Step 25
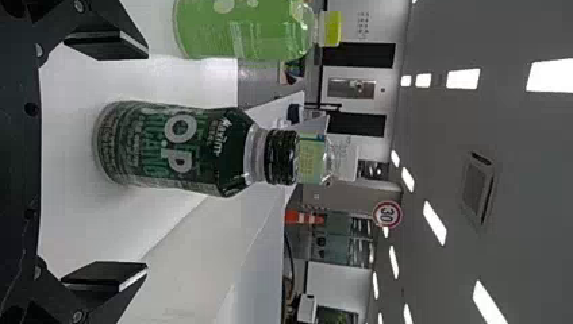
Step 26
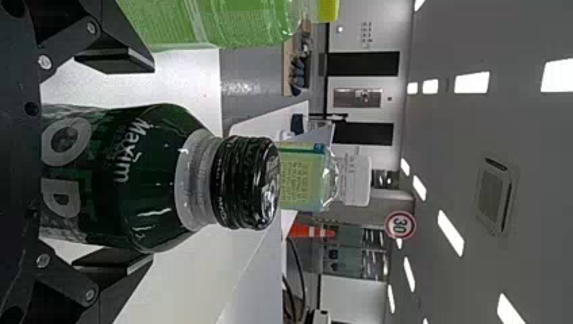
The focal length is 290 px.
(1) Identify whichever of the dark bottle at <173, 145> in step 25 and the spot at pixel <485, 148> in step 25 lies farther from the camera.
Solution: The farther one is the spot at pixel <485, 148> in step 25.
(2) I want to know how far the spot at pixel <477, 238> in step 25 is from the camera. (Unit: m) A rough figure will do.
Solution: 3.6 m from the camera.
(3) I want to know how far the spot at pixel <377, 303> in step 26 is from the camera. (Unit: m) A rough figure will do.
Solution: It's roughly 10.3 m from the lens.
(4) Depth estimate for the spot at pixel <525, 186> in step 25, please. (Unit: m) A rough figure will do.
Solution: The depth is 2.8 m.
